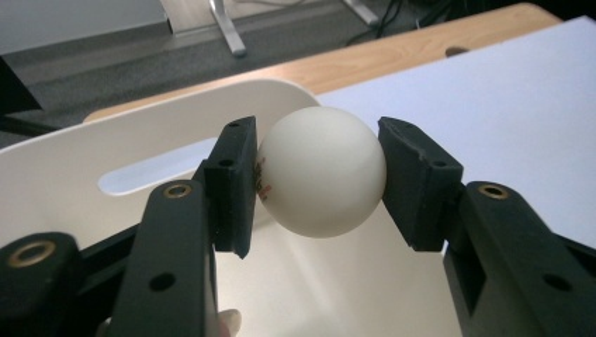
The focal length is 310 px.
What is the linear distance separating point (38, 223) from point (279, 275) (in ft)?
0.552

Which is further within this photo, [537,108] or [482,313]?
[537,108]

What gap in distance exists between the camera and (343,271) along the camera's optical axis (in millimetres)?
232

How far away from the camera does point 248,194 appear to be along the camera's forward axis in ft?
0.298

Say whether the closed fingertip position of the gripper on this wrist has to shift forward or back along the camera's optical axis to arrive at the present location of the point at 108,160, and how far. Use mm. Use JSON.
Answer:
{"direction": "forward", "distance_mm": 68}

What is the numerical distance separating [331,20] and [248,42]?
531mm

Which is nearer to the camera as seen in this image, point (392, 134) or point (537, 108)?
point (392, 134)

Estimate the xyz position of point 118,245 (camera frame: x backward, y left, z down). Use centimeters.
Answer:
(-7.4, 4.4, 1.9)

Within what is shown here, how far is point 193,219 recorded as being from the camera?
0.067 metres

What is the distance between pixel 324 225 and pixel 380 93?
33.1cm

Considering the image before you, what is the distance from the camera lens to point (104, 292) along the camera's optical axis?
0.213 feet

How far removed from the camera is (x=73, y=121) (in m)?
1.234

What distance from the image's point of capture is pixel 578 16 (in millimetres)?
1140

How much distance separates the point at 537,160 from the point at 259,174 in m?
0.370

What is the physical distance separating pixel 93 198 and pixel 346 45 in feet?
5.393

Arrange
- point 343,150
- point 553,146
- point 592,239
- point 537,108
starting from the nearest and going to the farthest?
point 343,150 → point 592,239 → point 553,146 → point 537,108

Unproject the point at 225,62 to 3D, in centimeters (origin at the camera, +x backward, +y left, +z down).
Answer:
(-149.3, 35.4, -52.2)

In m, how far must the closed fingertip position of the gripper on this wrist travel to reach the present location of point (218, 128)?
0.103

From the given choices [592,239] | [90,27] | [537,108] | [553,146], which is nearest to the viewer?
[592,239]

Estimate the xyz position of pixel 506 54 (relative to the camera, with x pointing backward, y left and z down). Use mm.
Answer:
(-460, -318, -175)

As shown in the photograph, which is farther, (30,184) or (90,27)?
(90,27)

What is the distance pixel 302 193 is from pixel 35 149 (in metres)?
0.149

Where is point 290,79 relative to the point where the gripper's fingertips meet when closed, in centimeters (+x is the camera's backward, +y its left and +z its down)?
(-32.6, 1.5, -12.3)

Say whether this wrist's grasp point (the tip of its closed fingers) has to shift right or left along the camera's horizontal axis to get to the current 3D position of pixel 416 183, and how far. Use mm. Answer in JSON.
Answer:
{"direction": "right", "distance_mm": 29}

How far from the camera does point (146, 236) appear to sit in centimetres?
6.2

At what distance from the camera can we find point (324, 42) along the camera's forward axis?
164.1 cm

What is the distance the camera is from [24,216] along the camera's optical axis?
0.561ft
